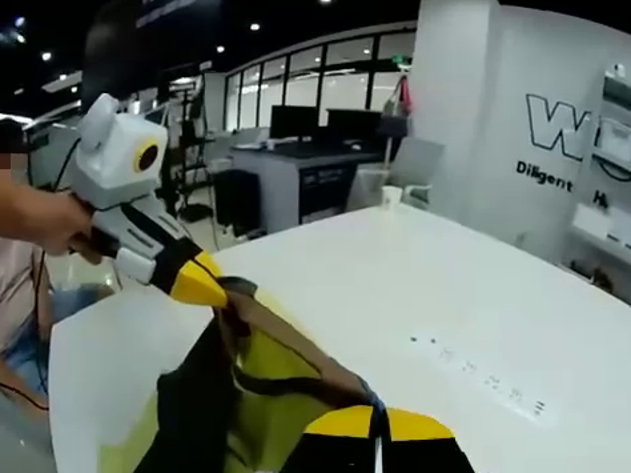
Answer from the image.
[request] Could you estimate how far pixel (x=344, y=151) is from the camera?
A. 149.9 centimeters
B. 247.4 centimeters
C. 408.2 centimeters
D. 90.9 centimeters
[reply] B. 247.4 centimeters
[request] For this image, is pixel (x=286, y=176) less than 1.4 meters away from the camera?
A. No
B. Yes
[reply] A. No
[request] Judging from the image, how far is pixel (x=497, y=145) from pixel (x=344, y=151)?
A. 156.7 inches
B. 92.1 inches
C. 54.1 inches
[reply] C. 54.1 inches
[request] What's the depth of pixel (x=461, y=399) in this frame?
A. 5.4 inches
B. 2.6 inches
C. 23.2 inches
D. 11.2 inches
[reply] D. 11.2 inches
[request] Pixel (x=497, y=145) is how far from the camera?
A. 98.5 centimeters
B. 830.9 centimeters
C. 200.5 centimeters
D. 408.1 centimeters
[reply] C. 200.5 centimeters
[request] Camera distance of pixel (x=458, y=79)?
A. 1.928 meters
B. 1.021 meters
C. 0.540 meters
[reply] A. 1.928 meters
